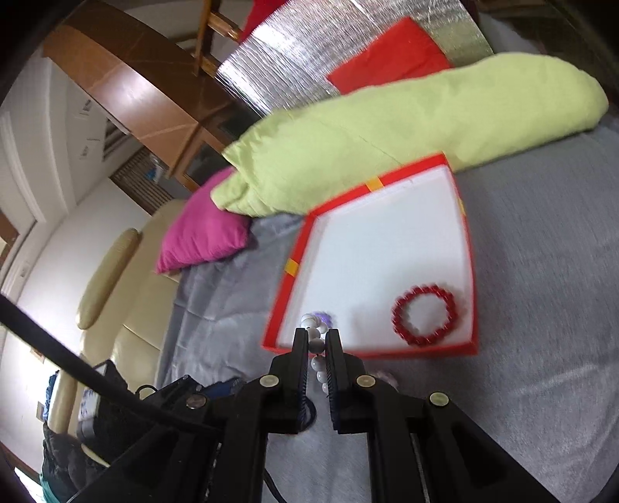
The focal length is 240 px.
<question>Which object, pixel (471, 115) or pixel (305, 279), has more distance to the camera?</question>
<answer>pixel (305, 279)</answer>
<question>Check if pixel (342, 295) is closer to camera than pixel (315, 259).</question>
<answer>yes</answer>
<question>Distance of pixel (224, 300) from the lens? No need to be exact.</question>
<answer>23 inches</answer>
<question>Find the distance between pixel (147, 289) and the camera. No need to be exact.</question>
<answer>29 inches</answer>
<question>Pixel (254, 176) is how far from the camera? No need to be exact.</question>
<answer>18 inches</answer>
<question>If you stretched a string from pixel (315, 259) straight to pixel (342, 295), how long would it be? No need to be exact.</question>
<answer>4 inches</answer>
